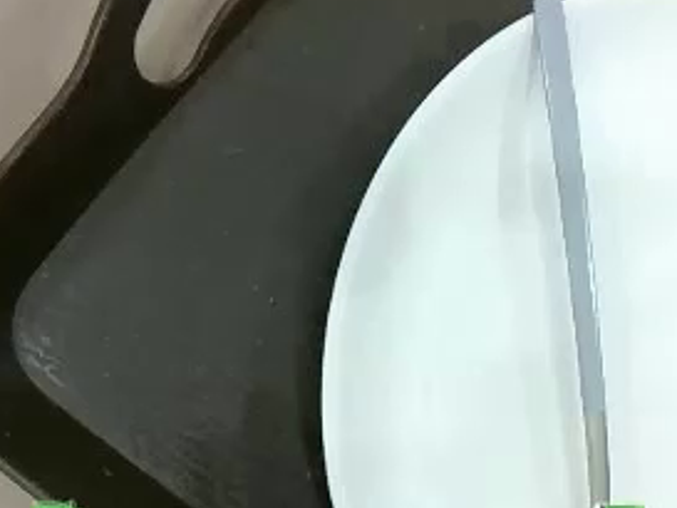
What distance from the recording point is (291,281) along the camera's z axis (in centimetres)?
24.8

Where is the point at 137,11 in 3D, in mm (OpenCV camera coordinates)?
(-53, -64, 227)

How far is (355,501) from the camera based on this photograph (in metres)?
0.219

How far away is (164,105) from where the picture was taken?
0.248 m

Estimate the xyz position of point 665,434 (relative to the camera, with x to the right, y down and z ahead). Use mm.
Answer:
(95, 53, 247)

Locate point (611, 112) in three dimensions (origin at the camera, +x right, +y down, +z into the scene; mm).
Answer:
(80, -42, 255)

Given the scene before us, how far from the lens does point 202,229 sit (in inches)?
9.58

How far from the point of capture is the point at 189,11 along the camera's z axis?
0.841 ft

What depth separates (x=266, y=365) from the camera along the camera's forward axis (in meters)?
0.243

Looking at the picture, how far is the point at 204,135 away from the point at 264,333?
0.057 meters

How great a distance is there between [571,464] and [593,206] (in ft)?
0.241

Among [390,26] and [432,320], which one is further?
[390,26]

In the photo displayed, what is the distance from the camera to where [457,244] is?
0.237 m

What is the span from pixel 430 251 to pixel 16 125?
0.397ft

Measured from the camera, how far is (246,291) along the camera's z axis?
9.64 inches

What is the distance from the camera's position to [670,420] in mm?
247

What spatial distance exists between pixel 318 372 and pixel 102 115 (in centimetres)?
9.1

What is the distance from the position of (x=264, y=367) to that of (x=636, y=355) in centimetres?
10.6

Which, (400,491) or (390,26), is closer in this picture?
(400,491)

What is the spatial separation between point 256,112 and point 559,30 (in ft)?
0.290
